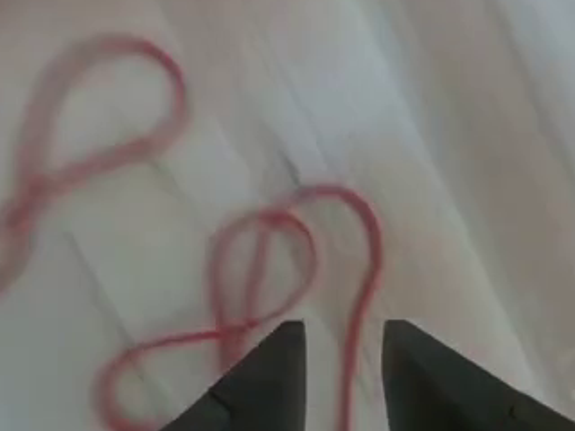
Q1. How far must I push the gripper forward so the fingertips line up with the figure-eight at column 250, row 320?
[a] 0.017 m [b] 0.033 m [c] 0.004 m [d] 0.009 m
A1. [b]

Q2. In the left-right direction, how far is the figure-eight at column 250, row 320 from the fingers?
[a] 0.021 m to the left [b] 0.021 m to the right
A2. [a]

